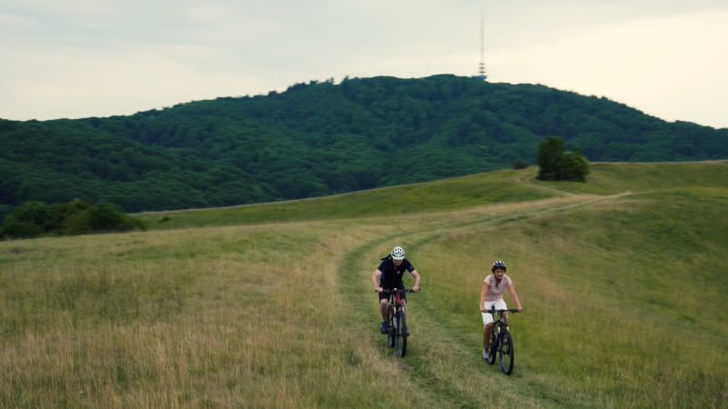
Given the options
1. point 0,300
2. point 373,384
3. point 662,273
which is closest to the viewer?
point 373,384

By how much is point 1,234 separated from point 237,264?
36451 millimetres

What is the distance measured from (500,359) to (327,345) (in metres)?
4.26

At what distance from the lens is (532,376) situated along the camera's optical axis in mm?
12984

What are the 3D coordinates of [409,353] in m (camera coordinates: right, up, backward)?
(1.12, -3.71, -13.61)

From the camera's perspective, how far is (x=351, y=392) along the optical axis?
9859mm

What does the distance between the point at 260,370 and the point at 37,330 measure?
8451mm

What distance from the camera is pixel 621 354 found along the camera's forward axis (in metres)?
18.6

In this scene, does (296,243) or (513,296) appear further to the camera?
(296,243)

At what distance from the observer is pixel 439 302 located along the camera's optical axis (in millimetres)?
22547

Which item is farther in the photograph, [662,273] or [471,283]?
[662,273]

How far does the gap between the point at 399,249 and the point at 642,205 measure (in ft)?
175

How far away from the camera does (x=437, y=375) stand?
11656 mm

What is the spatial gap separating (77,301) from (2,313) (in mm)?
2230

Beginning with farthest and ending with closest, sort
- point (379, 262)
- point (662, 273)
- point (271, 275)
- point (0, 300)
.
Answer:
point (662, 273)
point (379, 262)
point (271, 275)
point (0, 300)

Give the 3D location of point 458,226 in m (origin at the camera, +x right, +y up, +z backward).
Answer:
(8.66, -2.05, -50.12)

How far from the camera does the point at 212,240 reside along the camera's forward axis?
33.8 meters

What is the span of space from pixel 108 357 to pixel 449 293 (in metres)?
15.8

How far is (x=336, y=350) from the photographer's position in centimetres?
1285

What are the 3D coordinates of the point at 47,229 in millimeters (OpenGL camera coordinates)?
(-30856, -2442, -53219)

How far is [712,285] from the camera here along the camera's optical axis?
40406 millimetres

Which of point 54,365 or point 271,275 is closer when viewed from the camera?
point 54,365

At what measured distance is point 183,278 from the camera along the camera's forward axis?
2312 cm
